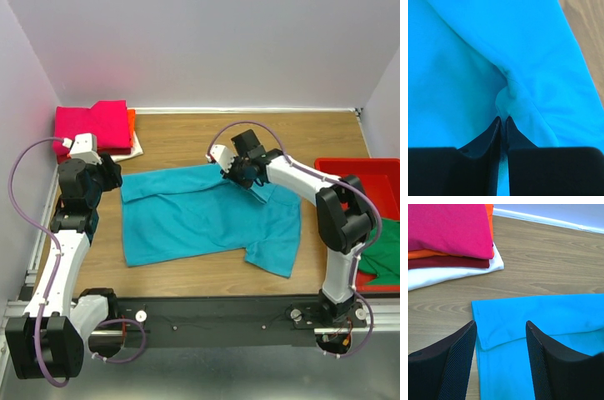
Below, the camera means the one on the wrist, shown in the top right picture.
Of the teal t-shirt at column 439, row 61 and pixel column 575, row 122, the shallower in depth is the teal t-shirt at column 439, row 61.
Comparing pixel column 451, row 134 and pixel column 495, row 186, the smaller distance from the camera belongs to pixel column 495, row 186.
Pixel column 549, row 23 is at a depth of 6.5in.
